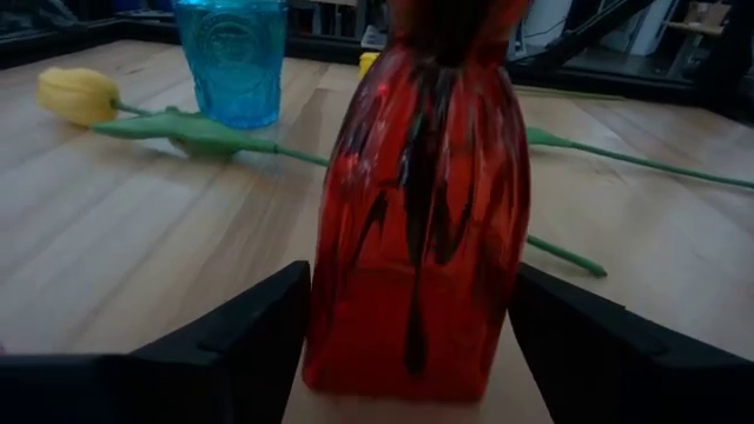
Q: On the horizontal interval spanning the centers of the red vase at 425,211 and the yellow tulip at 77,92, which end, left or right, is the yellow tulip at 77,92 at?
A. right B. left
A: B.
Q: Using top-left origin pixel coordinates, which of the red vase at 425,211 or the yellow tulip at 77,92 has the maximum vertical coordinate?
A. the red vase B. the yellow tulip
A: A.
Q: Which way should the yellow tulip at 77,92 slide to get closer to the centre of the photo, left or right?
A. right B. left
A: A.
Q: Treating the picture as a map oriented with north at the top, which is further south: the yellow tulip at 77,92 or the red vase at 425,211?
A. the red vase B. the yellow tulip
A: A.
